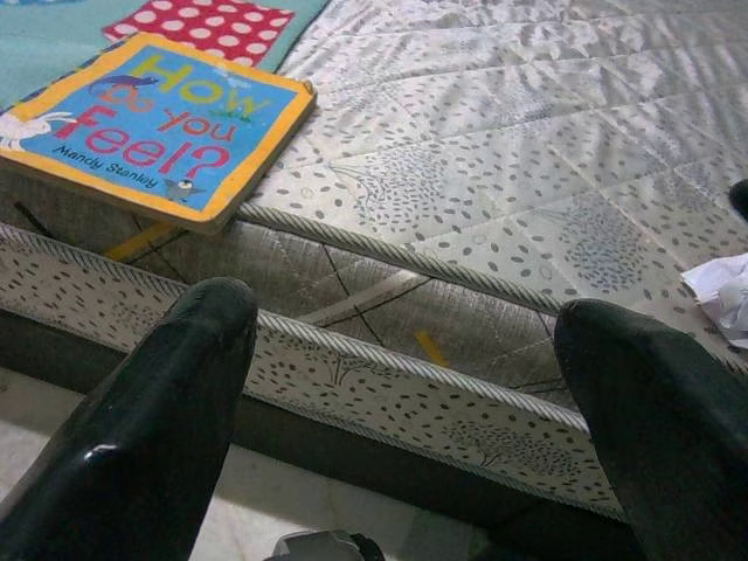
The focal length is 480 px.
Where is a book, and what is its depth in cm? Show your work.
Pixel: (165, 129)
Edge pixels: (39, 90), (270, 163)
Size in pixels = sqrt((270 - 39)^2 + (163 - 90)^2) = 242 px
Real size: about 16.7 cm
Distance from the camera = focal length * real size / size in pixels = 480 * 16.7 / 242 = 33.1 cm
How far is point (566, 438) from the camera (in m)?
0.338
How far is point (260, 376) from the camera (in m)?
0.406
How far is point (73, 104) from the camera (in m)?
0.326
